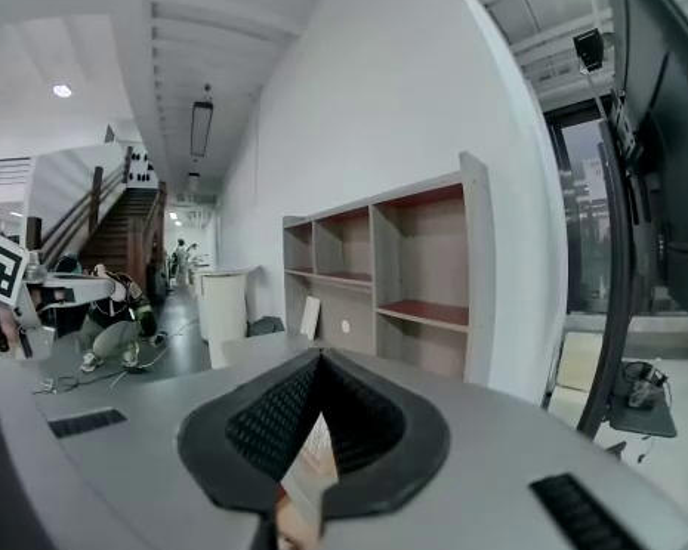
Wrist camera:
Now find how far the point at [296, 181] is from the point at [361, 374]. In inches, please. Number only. 51
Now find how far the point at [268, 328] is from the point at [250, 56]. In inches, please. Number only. 91
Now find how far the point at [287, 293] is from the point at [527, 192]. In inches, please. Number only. 40
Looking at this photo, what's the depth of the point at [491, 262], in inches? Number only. 17
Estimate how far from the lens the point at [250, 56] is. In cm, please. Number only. 130
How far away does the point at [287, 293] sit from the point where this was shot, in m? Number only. 1.11
